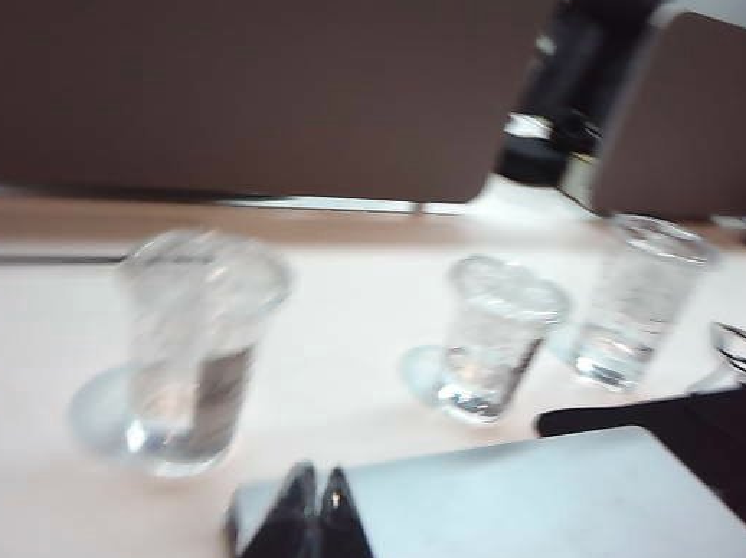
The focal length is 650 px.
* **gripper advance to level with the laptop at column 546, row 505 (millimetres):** 216
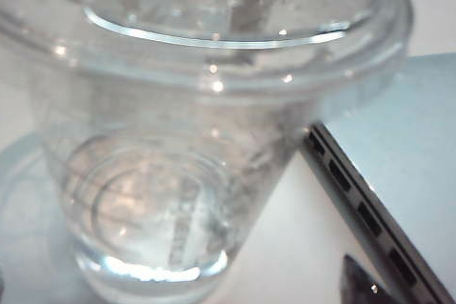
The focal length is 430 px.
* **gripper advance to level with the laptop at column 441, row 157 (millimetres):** 91
